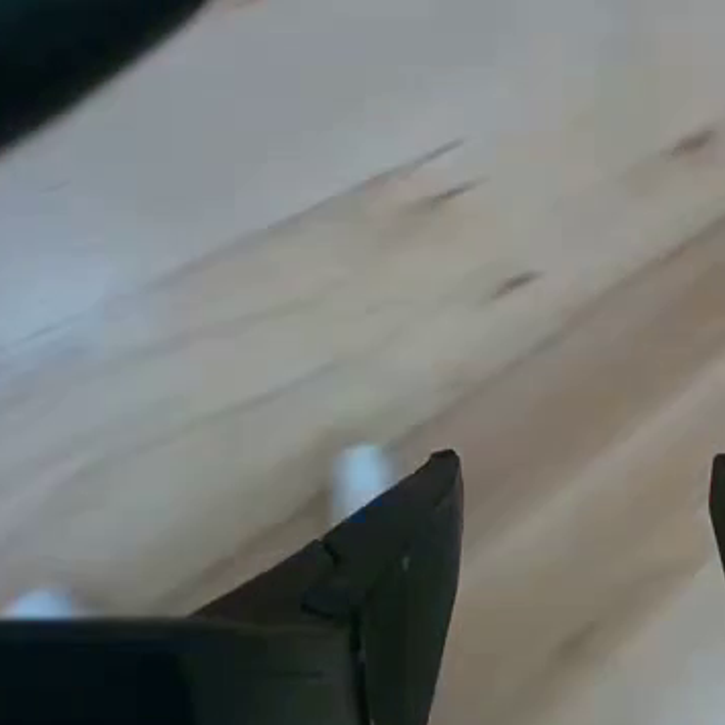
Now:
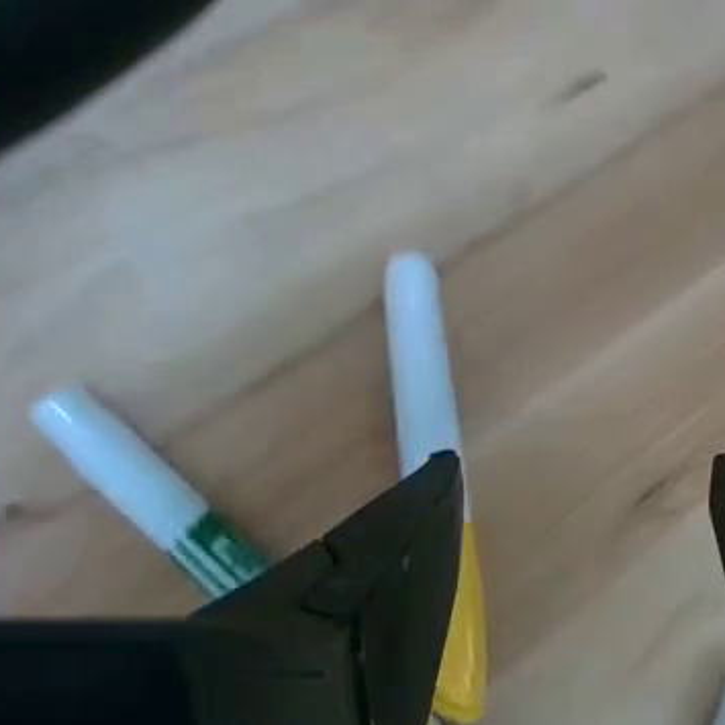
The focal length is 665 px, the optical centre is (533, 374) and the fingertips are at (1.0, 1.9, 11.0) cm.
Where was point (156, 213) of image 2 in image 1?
[129, 411]
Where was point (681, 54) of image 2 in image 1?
[603, 250]
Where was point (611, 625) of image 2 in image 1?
out of view
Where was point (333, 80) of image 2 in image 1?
[301, 286]
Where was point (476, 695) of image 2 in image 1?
out of view
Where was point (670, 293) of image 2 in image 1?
[593, 458]
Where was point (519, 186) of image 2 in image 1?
[459, 377]
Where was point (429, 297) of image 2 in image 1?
[376, 473]
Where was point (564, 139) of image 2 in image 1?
[502, 330]
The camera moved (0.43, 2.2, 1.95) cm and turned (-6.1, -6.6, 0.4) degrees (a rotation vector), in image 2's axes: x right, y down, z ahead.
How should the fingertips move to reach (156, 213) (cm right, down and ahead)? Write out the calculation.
Same point in image 1: (129, 411)
Lens distortion: small
With the camera's turn undone = (129, 411) rotated by (6.1, 6.6, -0.4) degrees = (228, 342)
Shift in y = 342 - 213 = 129 px
Pixels from centre = 342 - 374 = -32 px
Depth = (focal length × move down - pixels from centre × move ahead) / shift = (665 × 2.2 - (-32) × 1.95) / 129 = (1463 - (-62.4)) / 129 = 1525.4 / 129 = 11.8 cm
Right of the camera = (x - centre x) × depth / focal length = (156 - 533) × 11.8 / 665 = -6.7 cm
Down from the camera = (y - centre y) × depth / focal length = (213 - 374) × 11.8 / 665 = -2.9 cm
Offset = (right, down, depth) - fingertips = (-6.7, -2.9, 11.8) - (1.0, 1.9, 11.0) = (-7.7, -4.8, 0.8) cm
Is that point where the fingertips would close? no
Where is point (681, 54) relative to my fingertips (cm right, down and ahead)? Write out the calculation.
Same point in image 1: (603, 250)
Lens distortion: small
With the camera's turn undone = (603, 250) rotated by (6.1, 6.6, -0.4) degrees = (684, 171)
Shift in y = 171 - 54 = 117 px
Pixels from centre = 171 - 374 = -203 px
Depth = (focal length × move down - pixels from centre × move ahead) / shift = (665 × 2.2 - (-203) × 1.95) / 117 = (1463 - (-395.85)) / 117 = 1858.85 / 117 = 15.9 cm
Right of the camera = (x - centre x) × depth / focal length = (681 - 533) × 15.9 / 665 = 3.5 cm
Down from the camera = (y - centre y) × depth / focal length = (54 - 374) × 15.9 / 665 = -7.7 cm
Offset = (right, down, depth) - fingertips = (3.5, -7.7, 15.9) - (1.0, 1.9, 11.0) = (2.5, -9.6, 4.9) cm
Is that point where the fingertips would close? no
